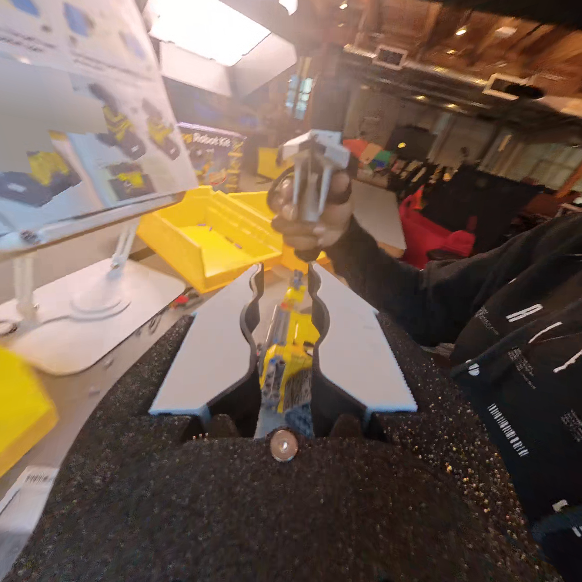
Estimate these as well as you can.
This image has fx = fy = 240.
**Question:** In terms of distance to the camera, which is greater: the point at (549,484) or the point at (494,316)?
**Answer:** The point at (494,316)

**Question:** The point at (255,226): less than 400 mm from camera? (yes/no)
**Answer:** No

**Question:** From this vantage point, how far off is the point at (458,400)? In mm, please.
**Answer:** 65 mm

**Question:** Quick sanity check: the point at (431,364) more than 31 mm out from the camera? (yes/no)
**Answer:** Yes

